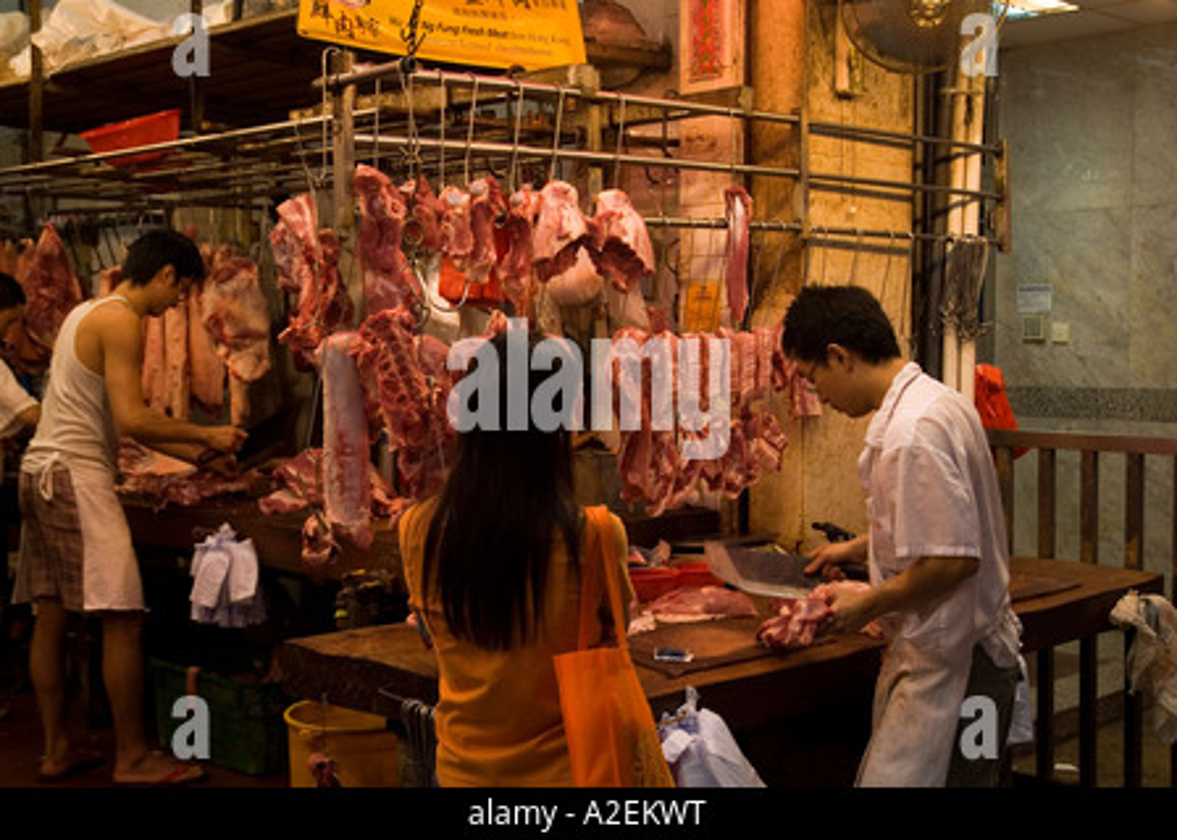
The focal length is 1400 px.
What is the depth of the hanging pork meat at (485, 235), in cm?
430.1
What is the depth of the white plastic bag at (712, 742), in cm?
323.6
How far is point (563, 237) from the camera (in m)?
4.402
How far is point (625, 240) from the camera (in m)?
4.602
